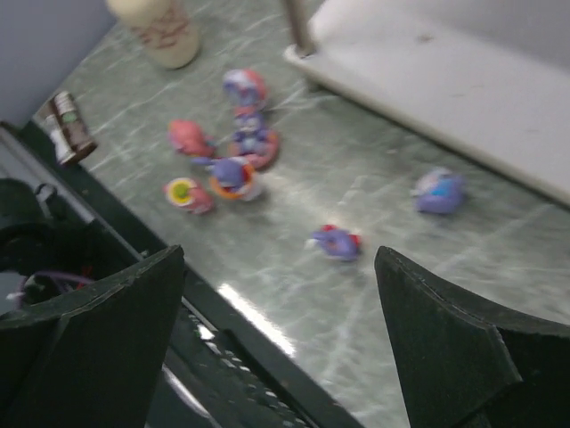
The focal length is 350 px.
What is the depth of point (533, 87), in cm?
33.0
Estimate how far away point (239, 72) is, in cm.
42.3
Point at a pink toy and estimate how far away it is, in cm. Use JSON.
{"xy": [189, 140], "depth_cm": 42.1}
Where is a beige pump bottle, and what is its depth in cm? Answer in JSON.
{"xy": [166, 33], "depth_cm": 46.6}
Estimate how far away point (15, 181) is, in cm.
37.4
